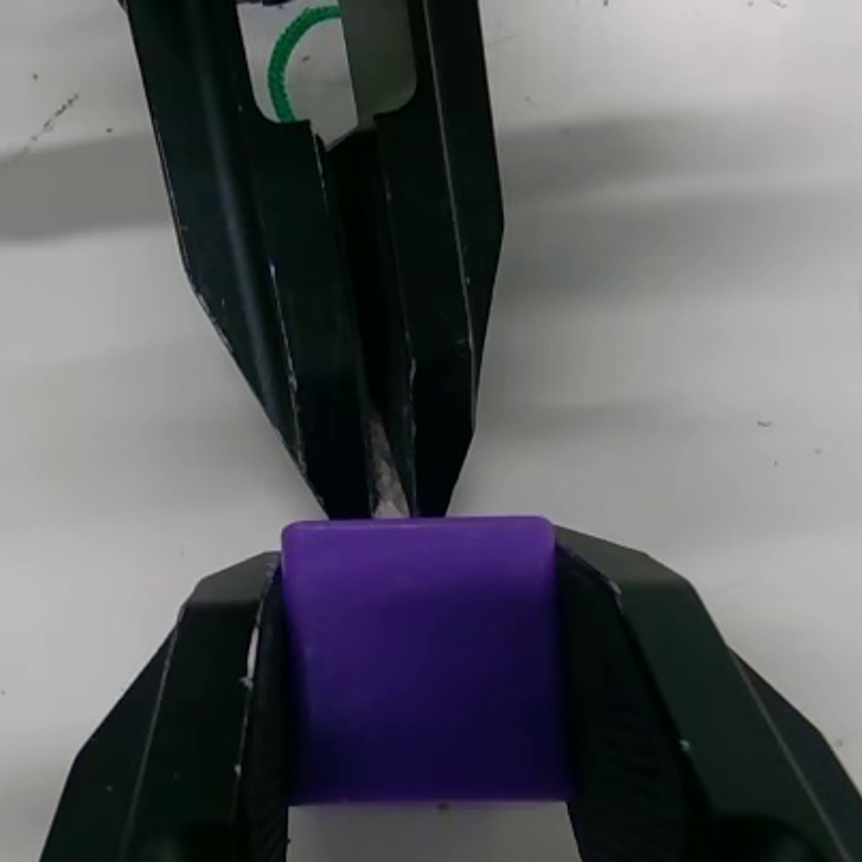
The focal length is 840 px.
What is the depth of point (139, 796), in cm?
6.0
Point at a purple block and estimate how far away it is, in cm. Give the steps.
Location: (423, 619)
Edge pixels: (422, 521), (428, 801)
Size in the image = sqrt((428 - 422)^2 + (801 - 521)^2) = 280 px
Actual size: about 2.7 cm
Depth = focal length * actual size / size in the image = 840 * 2.7 / 280 = 8.1 cm
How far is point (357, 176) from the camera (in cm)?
8.9
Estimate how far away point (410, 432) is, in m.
0.09
